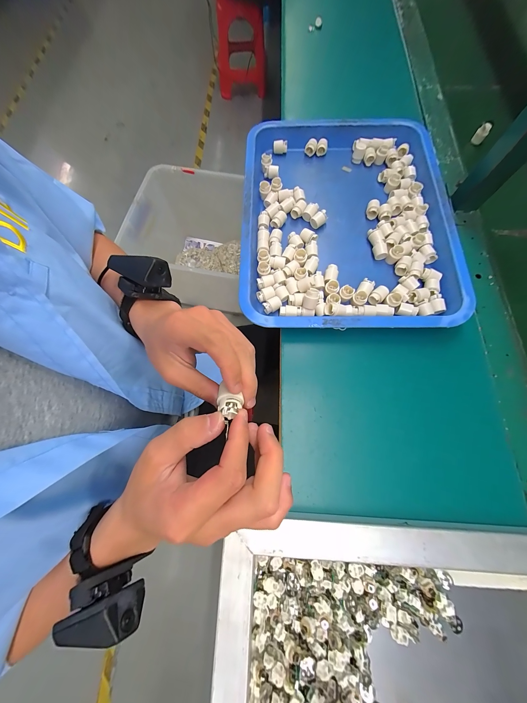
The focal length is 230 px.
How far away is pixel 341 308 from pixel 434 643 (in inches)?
15.72

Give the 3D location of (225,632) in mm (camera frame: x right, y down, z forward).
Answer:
(-40, 296, 242)

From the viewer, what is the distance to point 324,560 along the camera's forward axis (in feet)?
0.85

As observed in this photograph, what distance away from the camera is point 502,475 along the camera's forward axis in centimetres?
30.1

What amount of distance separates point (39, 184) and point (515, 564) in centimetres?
64.1

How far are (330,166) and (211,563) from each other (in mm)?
1226

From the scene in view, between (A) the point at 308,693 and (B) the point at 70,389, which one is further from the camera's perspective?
(A) the point at 308,693

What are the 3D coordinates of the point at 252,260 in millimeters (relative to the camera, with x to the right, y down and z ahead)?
(-17, -148, 374)

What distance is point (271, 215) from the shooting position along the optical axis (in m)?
0.42

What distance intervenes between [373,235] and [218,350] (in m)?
0.36

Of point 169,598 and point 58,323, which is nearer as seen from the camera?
point 58,323

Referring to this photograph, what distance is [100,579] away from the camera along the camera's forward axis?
180 mm

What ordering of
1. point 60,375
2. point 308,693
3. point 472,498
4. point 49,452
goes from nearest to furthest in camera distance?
point 49,452, point 60,375, point 308,693, point 472,498

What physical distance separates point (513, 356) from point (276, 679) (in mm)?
495

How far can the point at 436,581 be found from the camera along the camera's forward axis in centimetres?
26.4

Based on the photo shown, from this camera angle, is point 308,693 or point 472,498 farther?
point 472,498

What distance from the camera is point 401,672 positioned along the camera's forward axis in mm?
247

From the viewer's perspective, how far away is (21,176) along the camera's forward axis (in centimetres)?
21.2

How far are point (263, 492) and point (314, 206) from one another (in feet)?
1.44

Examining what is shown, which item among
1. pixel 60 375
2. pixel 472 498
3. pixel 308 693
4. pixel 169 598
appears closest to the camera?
pixel 60 375

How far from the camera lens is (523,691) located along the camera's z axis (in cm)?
23.6

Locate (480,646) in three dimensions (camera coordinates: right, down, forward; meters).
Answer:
(0.236, 0.319, 0.250)

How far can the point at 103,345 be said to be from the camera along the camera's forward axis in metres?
0.23
